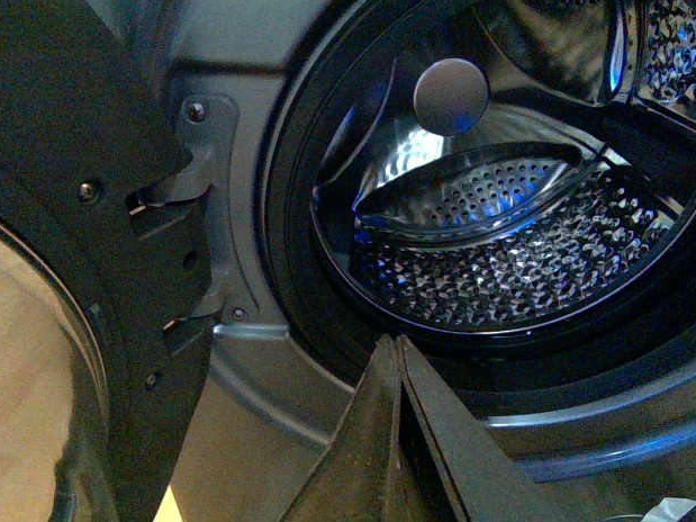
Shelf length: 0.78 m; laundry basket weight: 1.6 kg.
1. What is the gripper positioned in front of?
The gripper is in front of the open drum of a front-loading washing machine or dryer.
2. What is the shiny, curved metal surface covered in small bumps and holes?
It is the inside of a laundry machine's metal drum.
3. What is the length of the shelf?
0.78 m
4. How far back from the lens is point x=523, y=41? Answer in centimeters. Answer in JSON.
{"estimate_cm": 63.2}
5. How much distance separates the camera from point x=171, y=344? Answer in centimeters. Answer in JSON.
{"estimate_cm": 27.2}
6. Estimate the distance that separates the door at pixel x=64, y=192 and point x=662, y=243. Answer in centimeters. Answer in JSON.
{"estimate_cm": 45.2}
7. Figure out the depth difference between point x=662, y=243 and the closer door at pixel x=64, y=192
Answer in centimeters. Answer in JSON.
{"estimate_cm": 22.1}
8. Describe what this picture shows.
A dark gripper points toward the open round mouth of a front-loading laundry machine, with its shiny metal drum visible inside and its door swung open on the left.
